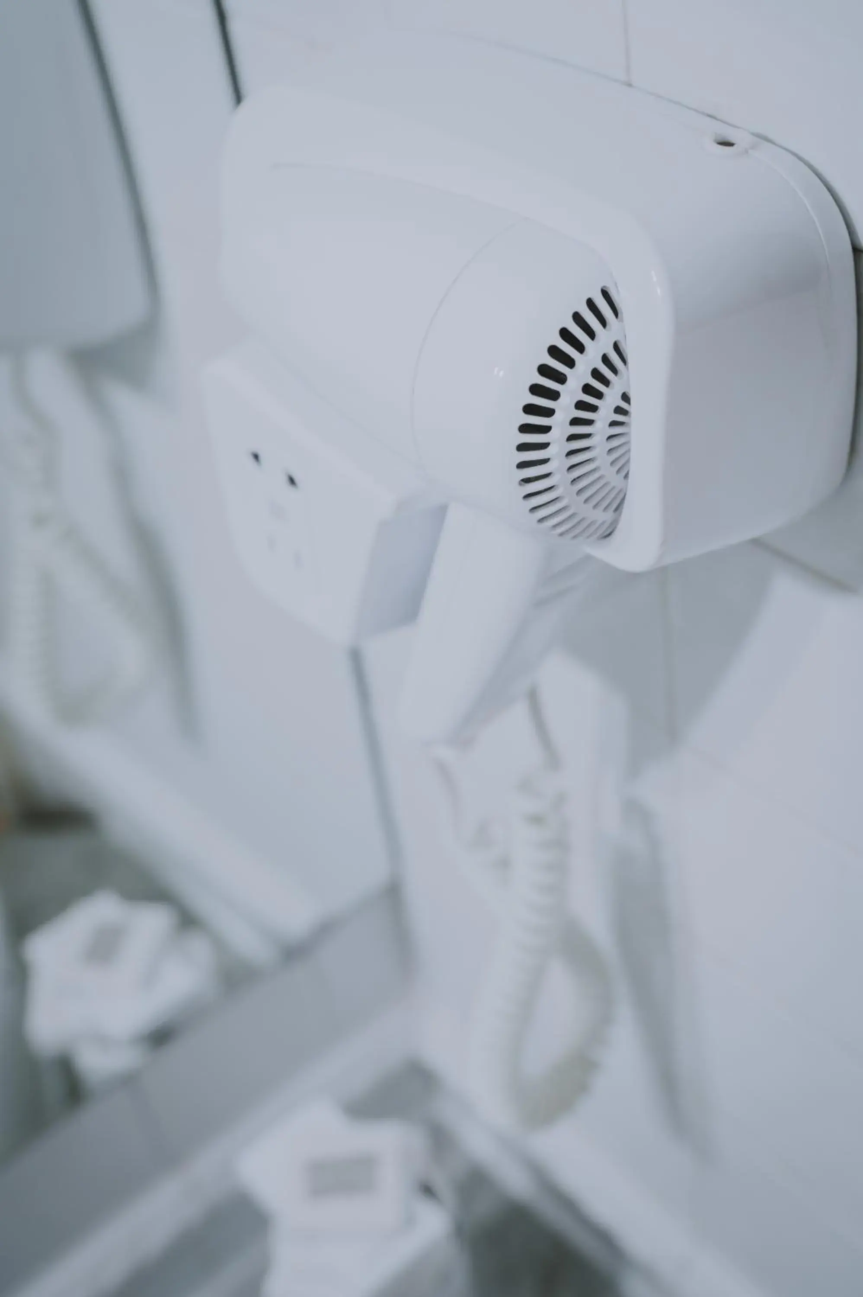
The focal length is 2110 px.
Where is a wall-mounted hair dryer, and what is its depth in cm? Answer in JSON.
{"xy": [512, 402], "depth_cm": 62.1}
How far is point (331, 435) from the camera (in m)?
0.733
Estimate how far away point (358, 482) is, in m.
0.721
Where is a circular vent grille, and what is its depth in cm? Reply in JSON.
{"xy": [578, 426], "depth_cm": 63.1}
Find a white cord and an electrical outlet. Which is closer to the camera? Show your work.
White cord: at (530, 951), depth ≈ 87.4 cm
Electrical outlet: at (315, 501), depth ≈ 74.9 cm
Depths: 74.9 < 87.4
Closer to the camera: electrical outlet
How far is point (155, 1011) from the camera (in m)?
1.118
